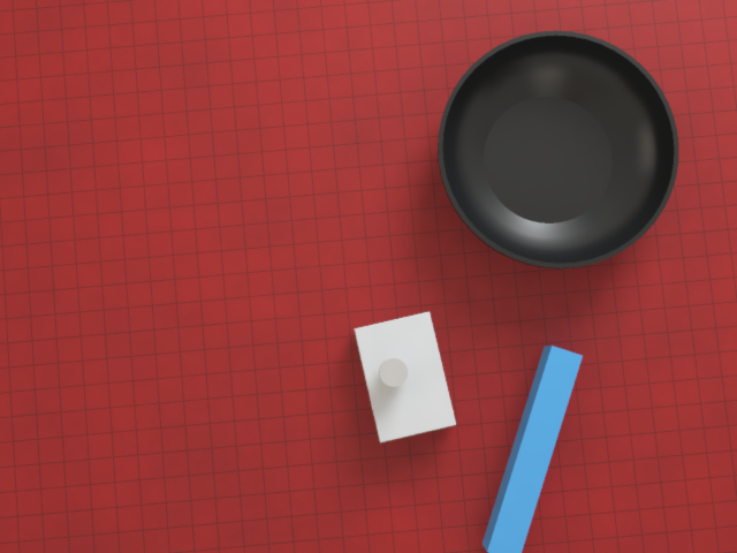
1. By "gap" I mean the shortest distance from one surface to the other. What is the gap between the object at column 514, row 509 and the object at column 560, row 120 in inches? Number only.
2
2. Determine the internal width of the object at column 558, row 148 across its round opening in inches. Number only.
6
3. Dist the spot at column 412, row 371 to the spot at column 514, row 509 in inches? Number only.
4
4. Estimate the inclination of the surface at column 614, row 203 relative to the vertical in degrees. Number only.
62
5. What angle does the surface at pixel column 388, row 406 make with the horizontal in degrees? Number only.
0
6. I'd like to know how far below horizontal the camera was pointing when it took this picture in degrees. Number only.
85
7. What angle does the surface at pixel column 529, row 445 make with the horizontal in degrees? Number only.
1
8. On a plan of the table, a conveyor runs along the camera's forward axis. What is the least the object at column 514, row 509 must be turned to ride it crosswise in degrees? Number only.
72
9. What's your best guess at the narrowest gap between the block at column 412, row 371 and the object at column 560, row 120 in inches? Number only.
2
